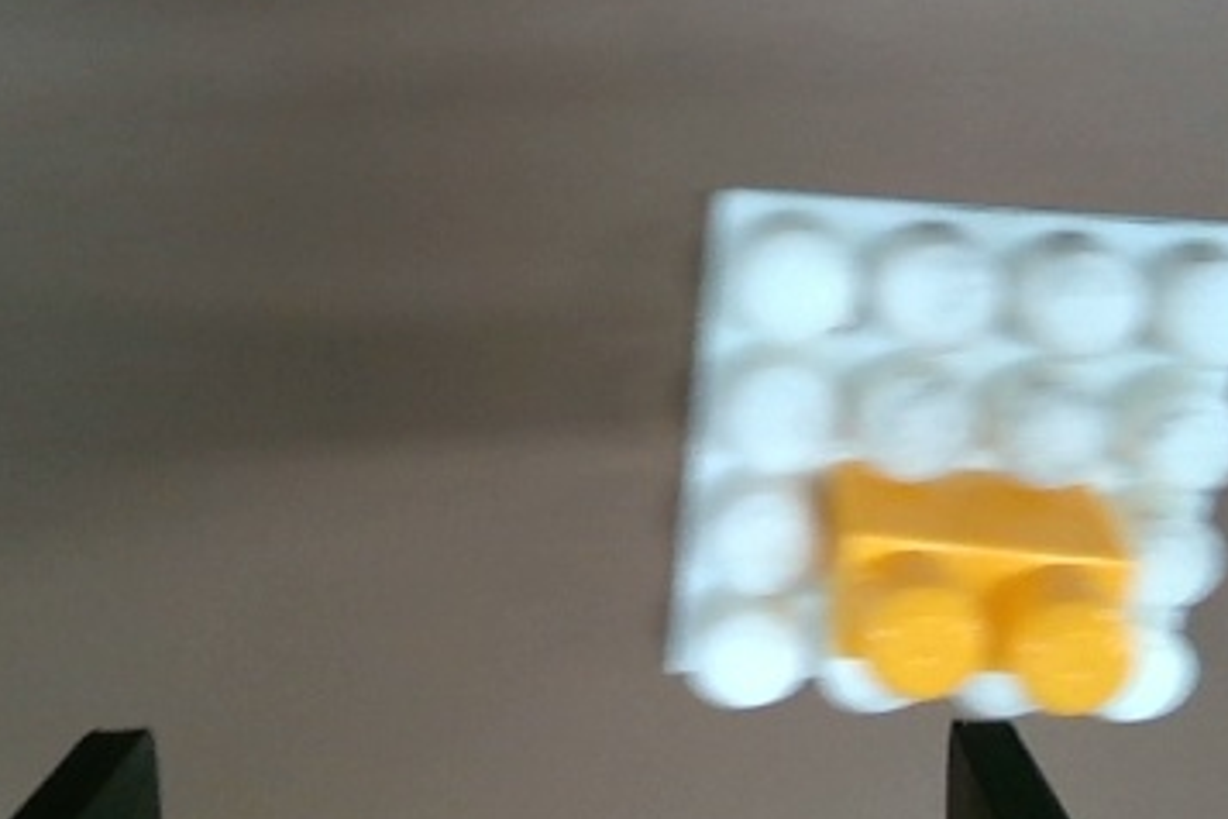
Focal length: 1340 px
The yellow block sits 28.6 centimetres from the camera.
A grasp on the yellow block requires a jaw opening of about 6.2 centimetres.
